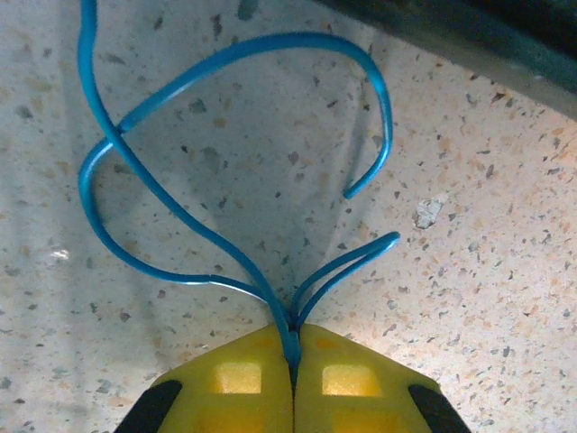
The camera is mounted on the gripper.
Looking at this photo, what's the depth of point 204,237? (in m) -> 0.075m.
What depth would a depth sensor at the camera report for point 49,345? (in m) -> 0.076m.
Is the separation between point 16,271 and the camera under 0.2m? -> Yes.
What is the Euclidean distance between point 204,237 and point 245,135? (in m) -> 0.023m.
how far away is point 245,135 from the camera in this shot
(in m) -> 0.070m.
